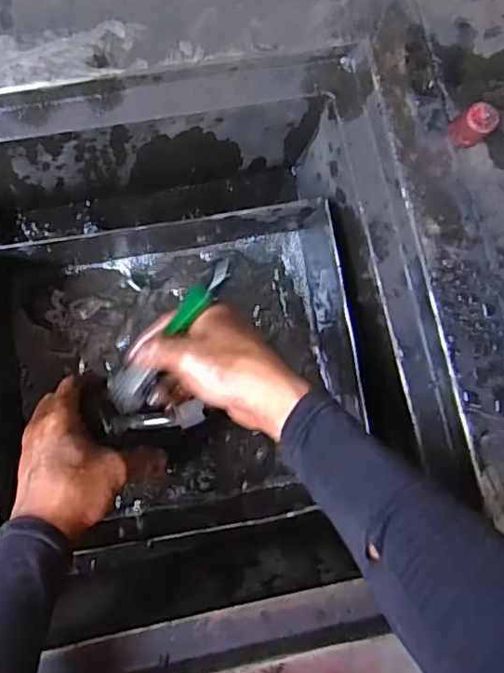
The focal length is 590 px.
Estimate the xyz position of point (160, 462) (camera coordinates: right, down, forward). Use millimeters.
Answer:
(-80, 102, 513)

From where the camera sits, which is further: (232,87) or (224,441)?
(224,441)

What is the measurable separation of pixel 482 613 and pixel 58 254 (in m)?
0.49

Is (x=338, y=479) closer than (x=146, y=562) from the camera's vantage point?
Yes

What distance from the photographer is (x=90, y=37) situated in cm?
44.2

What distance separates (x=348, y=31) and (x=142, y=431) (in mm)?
367

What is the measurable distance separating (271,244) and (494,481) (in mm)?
317

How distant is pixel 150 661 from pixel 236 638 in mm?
63

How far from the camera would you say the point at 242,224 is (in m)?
0.64

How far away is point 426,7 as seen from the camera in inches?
18.83

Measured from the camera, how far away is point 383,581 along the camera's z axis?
369mm

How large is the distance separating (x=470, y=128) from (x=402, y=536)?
29.4cm

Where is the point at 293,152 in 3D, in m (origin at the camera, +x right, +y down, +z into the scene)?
(0.043, -0.207, 0.640)

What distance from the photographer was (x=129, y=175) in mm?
594

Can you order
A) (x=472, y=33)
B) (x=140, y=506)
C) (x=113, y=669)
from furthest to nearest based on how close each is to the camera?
(x=140, y=506) → (x=472, y=33) → (x=113, y=669)

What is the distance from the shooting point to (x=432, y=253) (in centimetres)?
46.5

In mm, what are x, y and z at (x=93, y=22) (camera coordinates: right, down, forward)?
(-129, -254, 442)

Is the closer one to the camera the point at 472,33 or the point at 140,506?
the point at 472,33

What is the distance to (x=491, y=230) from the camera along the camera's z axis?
47.2cm

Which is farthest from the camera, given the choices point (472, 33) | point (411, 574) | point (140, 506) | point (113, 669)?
point (140, 506)

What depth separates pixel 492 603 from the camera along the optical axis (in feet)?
1.10

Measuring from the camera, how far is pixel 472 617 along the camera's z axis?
33.7 centimetres

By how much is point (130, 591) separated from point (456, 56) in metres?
0.53
